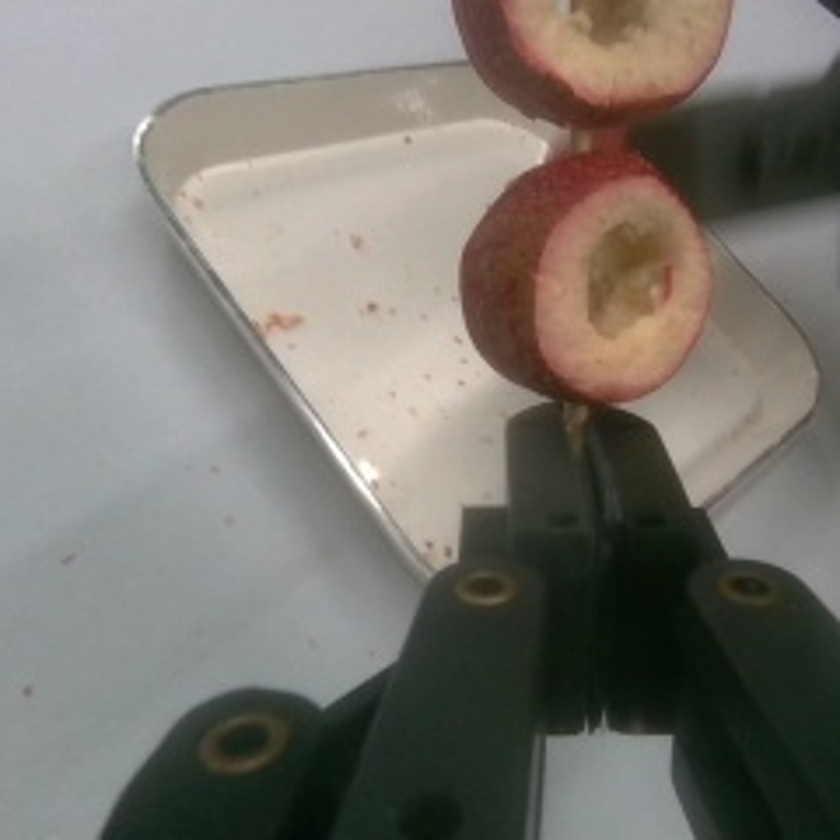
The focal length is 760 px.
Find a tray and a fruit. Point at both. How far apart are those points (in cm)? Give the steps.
Tray: at (323, 180), depth ~ 20.6 cm
Fruit: at (586, 264), depth ~ 8.6 cm
Offset across the image ~ 7.5 cm
Depth offset = 20.6 - 8.6 = 12.0 cm
Distance = sqrt(offset across the image**2 + depth offset**2) = sqrt(7.5**2 + 12.0**2) = 14.2 cm
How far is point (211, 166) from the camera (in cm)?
19.1
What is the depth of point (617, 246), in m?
0.087
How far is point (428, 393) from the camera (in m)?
0.180
